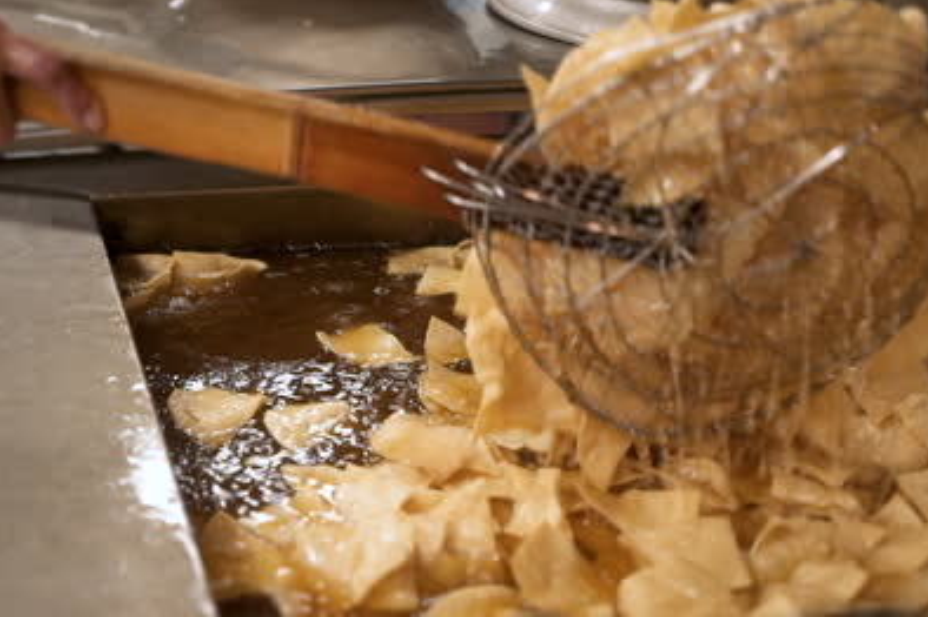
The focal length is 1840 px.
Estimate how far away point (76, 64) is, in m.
0.970
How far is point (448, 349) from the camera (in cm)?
117.4
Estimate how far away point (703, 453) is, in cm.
103.2
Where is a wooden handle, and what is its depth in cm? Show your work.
Position in the image: (264, 133)
Edge pixels: (20, 85), (481, 161)
Size in pixels = sqrt((481 - 20)**2 + (161 - 85)**2) = 467 px
Physical size ~ 25.0 cm
Depth = focal length * physical size / size in pixels = 1840 * 25.0 / 467 = 98.5 cm
